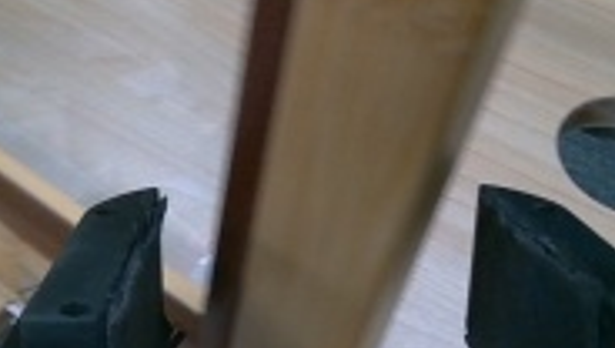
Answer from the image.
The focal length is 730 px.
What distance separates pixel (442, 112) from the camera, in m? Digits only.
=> 0.070
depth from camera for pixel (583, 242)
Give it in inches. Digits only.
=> 3.4
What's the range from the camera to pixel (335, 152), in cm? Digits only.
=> 7.8
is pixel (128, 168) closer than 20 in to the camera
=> Yep
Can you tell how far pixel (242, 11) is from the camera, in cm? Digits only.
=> 29.1
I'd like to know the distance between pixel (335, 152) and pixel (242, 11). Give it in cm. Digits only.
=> 22.4
